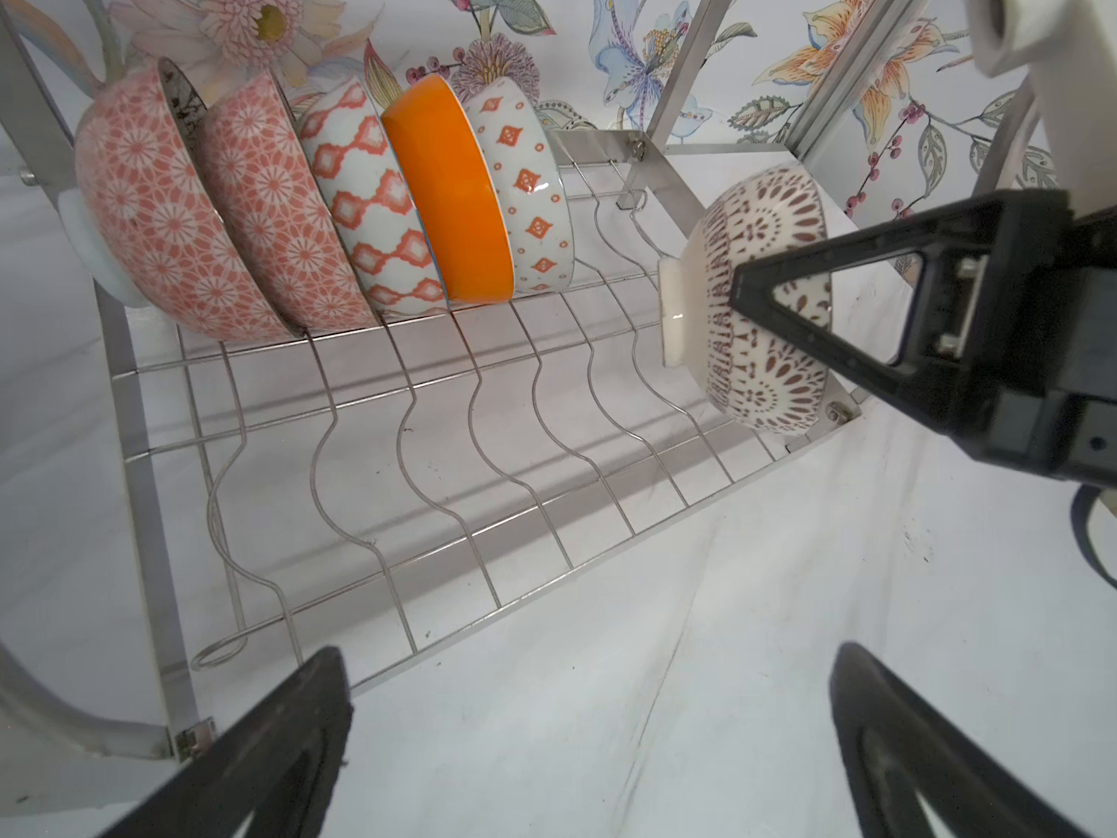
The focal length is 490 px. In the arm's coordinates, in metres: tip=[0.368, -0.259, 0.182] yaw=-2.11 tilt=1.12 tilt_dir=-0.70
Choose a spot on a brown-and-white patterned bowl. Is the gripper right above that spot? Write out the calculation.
Brown-and-white patterned bowl: pixel (736, 328)
Spot straight below the gripper: (475, 734)
Gap right in the image ≈ 0.054 m
Gap up in the image ≈ 0.106 m
Image right, in the arm's axes = (cos(yaw), sin(yaw)) = (cos(-2.11), sin(-2.11)) = (-0.513, -0.858)
Image up, in the arm's axes = (-sin(yaw), cos(yaw)) = (0.858, -0.513)
Move = gap right × image right + gap up × image up = 0.054 × (-0.513, -0.858) + 0.106 × (0.858, -0.513) = (0.063, -0.101) m
Goal = tip + move = (0.368, -0.259) + (0.063, -0.101) = (0.431, -0.360) m
Distance to move = √(0.063² + (-0.101)²) = 0.119 m
Lined up (within 0.02 m)? 0.119 ≥ 0.02, so no
